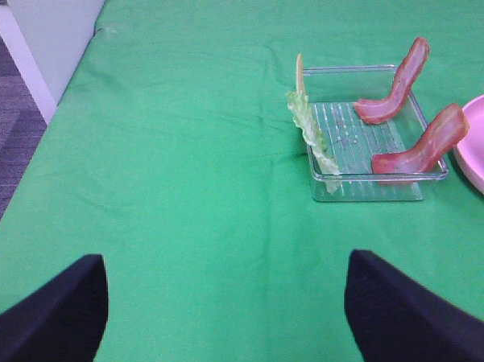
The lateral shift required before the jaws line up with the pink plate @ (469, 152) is 28.6 cm to the right.
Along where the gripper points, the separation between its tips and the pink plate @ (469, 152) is 33.5 cm.
